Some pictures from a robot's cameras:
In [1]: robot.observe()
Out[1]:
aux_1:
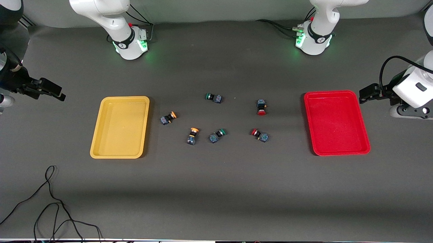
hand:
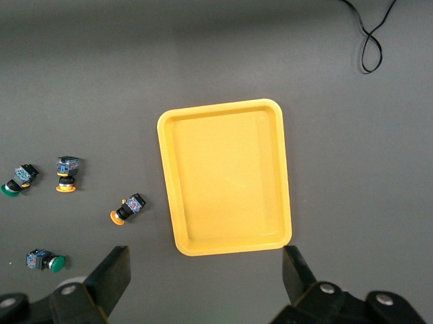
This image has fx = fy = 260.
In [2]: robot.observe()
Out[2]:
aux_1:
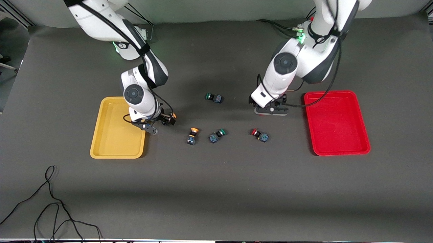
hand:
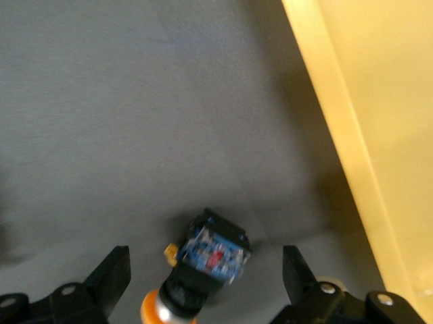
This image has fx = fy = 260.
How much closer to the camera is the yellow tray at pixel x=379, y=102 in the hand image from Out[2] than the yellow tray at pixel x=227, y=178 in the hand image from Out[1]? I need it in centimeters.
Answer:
43.7 cm
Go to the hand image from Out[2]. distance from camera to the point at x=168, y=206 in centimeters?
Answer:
17.4 cm
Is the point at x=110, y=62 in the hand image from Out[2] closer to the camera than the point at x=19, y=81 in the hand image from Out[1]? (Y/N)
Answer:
Y
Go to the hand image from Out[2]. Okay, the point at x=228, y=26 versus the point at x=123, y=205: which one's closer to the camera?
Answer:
The point at x=228, y=26
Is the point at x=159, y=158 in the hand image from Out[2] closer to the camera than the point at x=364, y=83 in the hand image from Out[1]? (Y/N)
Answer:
Y
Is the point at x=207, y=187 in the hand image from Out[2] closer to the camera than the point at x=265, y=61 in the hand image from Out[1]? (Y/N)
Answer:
Y
